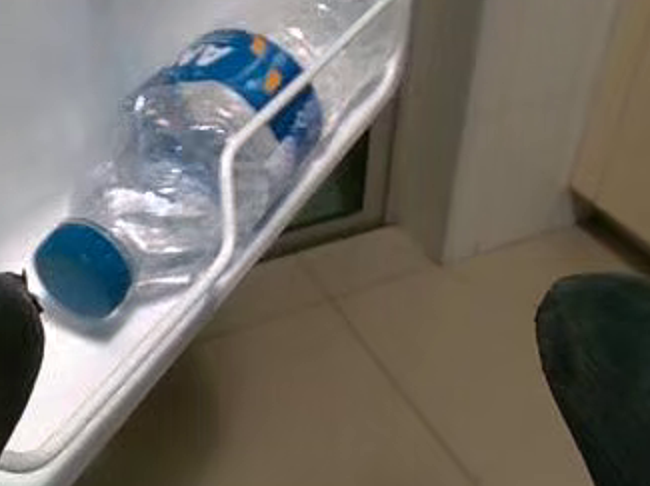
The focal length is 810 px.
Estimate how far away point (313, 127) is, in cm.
28.4
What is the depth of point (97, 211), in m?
0.270
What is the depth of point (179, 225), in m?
0.265
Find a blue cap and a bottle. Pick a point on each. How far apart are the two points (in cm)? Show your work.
Blue cap: at (83, 267), depth ~ 24.1 cm
Bottle: at (141, 235), depth ~ 26.2 cm
Difference across the image ~ 1.8 cm
Depth difference = 26.2 - 24.1 = 2.1 cm
Straight-line distance = sqrt(difference across the image**2 + depth difference**2) = sqrt(1.8**2 + 2.1**2) = 2.8 cm
